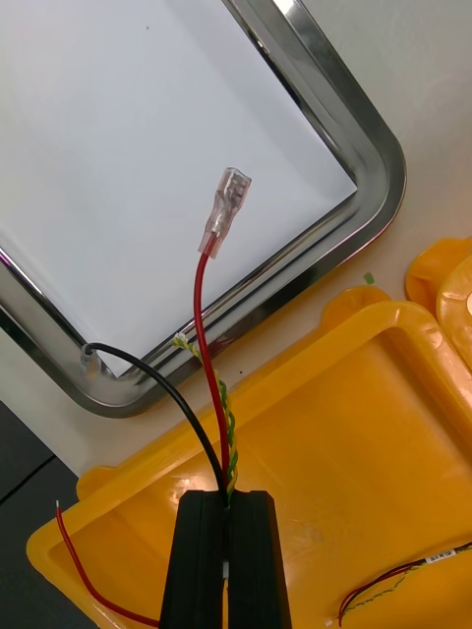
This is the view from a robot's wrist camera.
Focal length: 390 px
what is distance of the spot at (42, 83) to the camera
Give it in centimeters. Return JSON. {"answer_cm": 23.6}
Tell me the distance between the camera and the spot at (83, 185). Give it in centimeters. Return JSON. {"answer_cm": 25.1}
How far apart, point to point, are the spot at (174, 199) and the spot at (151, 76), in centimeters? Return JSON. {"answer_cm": 7.2}
